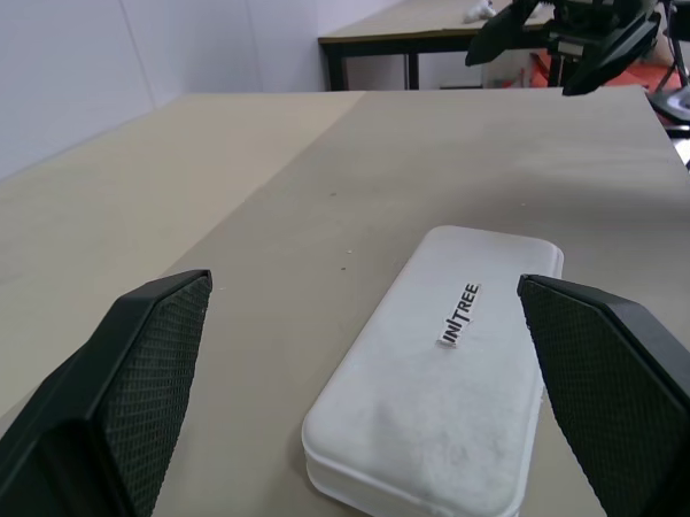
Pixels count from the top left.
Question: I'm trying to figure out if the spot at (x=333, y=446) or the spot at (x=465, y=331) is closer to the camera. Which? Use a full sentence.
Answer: Looking at the spot at (x=333, y=446) and the spot at (x=465, y=331), what sits nearer the lens is the spot at (x=333, y=446).

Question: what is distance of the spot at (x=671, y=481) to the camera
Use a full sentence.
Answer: From where the picture was taken, the spot at (x=671, y=481) is about 6.0 cm away.

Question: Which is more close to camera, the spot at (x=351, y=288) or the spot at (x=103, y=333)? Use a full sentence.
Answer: When the spot at (x=351, y=288) and the spot at (x=103, y=333) are compared by distance to the camera, the closer is the spot at (x=103, y=333).

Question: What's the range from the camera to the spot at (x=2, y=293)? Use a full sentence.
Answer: The estimated depth of the spot at (x=2, y=293) from the camera is 34.4 cm.

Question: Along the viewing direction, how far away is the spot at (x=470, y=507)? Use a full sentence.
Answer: The camera is separated from the spot at (x=470, y=507) by 14.9 cm.

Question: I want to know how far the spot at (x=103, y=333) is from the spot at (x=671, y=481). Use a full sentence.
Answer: The spot at (x=671, y=481) lies at a distance from the spot at (x=103, y=333) of about 8.2 cm.

